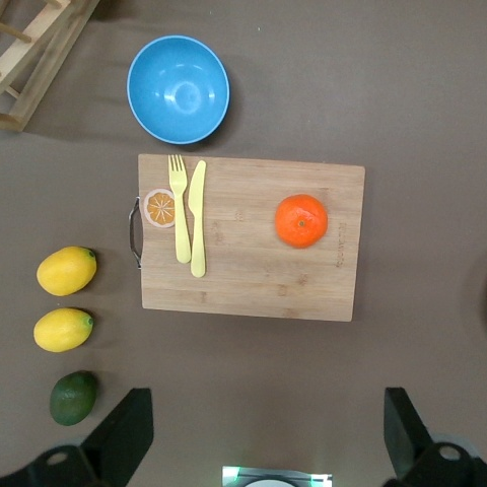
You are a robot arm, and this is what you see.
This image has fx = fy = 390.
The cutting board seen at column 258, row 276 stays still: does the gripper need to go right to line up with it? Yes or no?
No.
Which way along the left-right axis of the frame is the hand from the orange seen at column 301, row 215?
Left.
